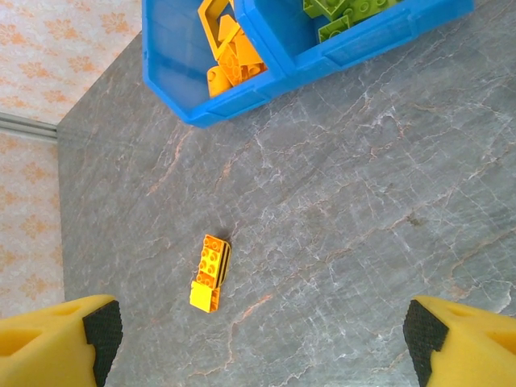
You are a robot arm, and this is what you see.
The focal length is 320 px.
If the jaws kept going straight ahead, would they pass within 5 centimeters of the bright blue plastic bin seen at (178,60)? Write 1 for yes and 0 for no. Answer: 0
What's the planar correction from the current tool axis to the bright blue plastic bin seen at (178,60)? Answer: Move the gripper 10.2 centimeters to the left and 4.8 centimeters up.
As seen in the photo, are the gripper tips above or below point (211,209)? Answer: The gripper tips appear below point (211,209) in the photo.
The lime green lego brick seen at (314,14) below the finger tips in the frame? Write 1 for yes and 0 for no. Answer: 0.
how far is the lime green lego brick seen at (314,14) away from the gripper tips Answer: roughly 33.3 centimeters
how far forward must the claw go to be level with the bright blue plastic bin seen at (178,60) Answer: 34.8 centimeters or so.
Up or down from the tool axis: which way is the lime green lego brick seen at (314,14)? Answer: To aim directly at the lime green lego brick seen at (314,14), the end effector must shift, in its own frame, up.
